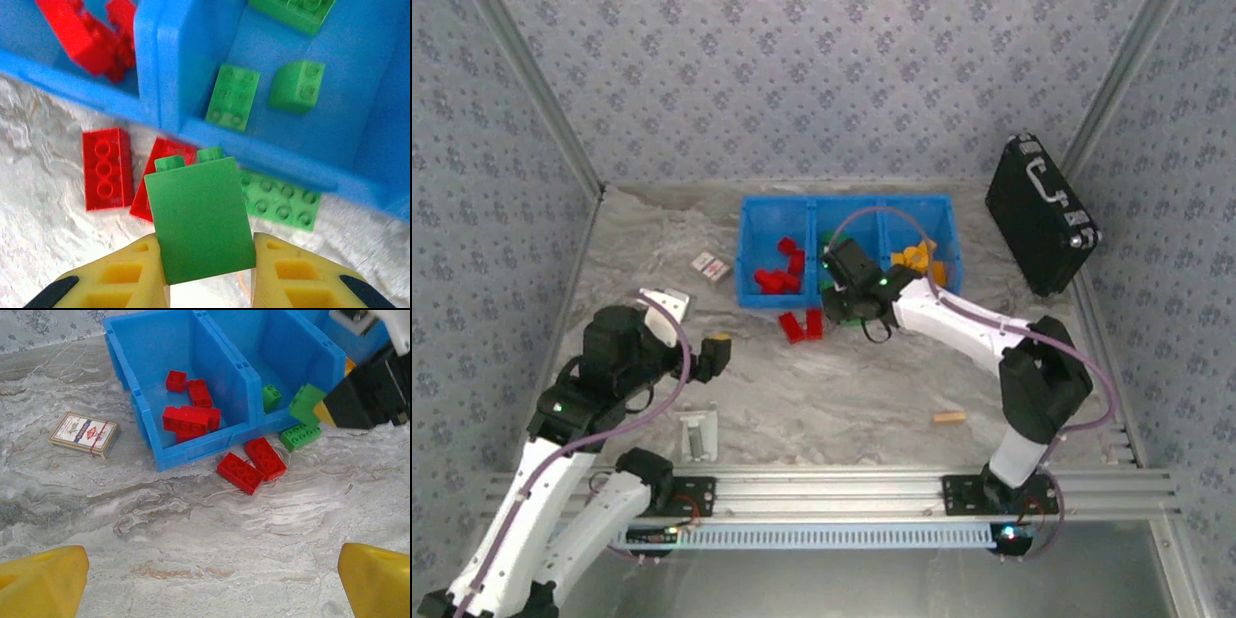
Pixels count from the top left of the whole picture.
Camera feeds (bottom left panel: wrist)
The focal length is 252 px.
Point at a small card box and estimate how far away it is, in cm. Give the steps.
Location: (84, 434)
Edge pixels: (57, 426), (114, 442)
Size in pixels = √((114 − 57)² + (442 − 426)²) = 59 px
Physical size ≈ 9.1 cm
Distance from the camera = focal length × physical size ÷ size in pixels = 252 × 9.1 ÷ 59 = 38.9 cm
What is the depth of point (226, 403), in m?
0.40
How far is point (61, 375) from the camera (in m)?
0.47
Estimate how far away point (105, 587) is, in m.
0.29
